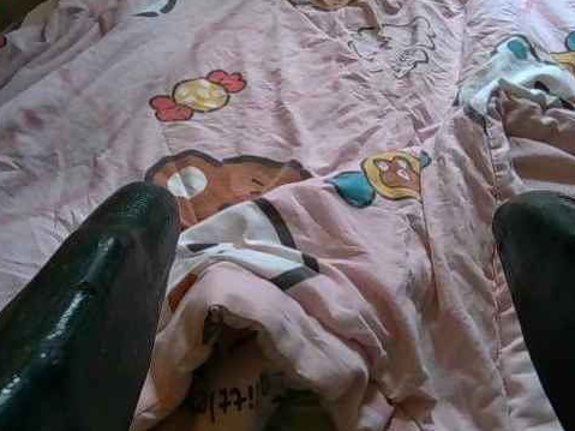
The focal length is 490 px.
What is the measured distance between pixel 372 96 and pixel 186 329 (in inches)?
15.36

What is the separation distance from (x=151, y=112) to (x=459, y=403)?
0.425 meters

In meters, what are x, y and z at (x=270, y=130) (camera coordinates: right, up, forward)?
(-0.019, 0.094, 0.527)

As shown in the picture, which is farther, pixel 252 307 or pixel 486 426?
pixel 486 426

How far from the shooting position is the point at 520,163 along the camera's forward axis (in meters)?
0.435

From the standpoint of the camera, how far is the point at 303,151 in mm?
498

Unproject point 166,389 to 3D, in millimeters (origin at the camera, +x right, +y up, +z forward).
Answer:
(-68, -97, 278)

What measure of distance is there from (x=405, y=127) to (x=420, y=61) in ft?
0.457

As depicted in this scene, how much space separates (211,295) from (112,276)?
20.5cm

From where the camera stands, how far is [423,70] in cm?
59.4

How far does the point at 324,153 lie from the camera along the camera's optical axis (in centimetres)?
49.4

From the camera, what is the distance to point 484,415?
1.072ft

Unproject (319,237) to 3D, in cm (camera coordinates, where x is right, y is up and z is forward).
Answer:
(2.5, -1.6, 37.6)

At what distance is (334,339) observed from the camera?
0.305 meters

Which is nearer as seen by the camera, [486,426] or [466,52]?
[486,426]

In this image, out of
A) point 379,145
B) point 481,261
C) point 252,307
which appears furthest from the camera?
point 379,145

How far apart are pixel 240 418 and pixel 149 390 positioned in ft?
0.180

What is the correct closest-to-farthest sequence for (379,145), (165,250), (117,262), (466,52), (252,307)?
(117,262)
(165,250)
(252,307)
(379,145)
(466,52)

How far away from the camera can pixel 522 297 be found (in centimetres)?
9.3

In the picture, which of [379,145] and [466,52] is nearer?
[379,145]

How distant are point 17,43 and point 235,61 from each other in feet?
0.937

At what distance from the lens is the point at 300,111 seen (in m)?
0.547

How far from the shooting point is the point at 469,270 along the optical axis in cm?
37.0
